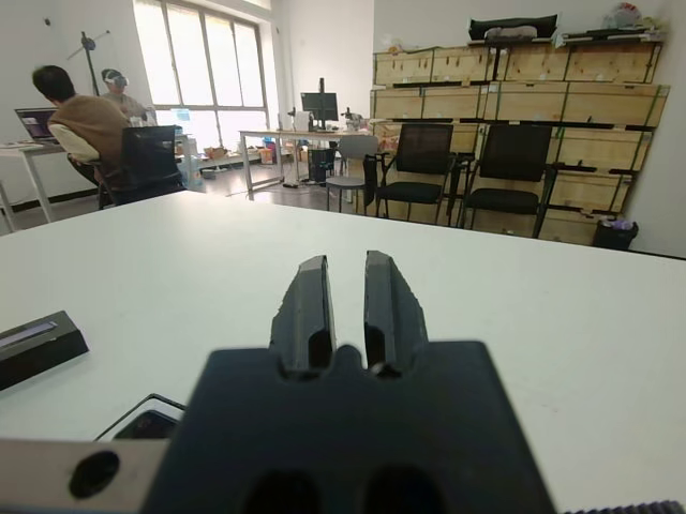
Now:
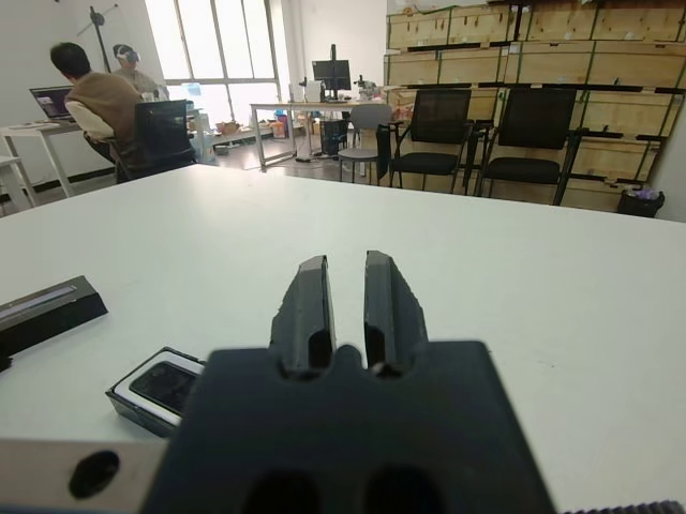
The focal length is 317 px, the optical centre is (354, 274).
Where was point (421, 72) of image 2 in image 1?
[406, 107]
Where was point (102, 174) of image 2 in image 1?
[84, 194]
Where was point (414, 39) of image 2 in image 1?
[399, 76]
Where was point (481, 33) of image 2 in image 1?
[462, 73]
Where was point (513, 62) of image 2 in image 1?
[493, 100]
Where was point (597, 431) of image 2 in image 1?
[605, 479]
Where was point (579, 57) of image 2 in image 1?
[554, 96]
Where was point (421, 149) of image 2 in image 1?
[406, 178]
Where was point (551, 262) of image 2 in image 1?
[543, 297]
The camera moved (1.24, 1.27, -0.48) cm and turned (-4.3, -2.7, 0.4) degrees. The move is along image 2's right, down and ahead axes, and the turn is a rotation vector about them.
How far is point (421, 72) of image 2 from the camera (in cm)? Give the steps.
In image 1: (406, 107)
Lens distortion: small
Corrected for the turn = (406, 107) rotated by (4.3, 2.7, -0.4) degrees = (423, 73)
Disparity in x = 423 - 421 = 2 px, too small to triangulate
Depth by eye ~ 279.7 cm
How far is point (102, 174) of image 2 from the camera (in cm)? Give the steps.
In image 1: (84, 194)
Lens distortion: small
Corrected for the turn = (84, 194) rotated by (4.3, 2.7, -0.4) degrees = (103, 174)
Disparity in x = 103 - 102 = 1 px, too small to triangulate
Depth by eye ~ 358.5 cm
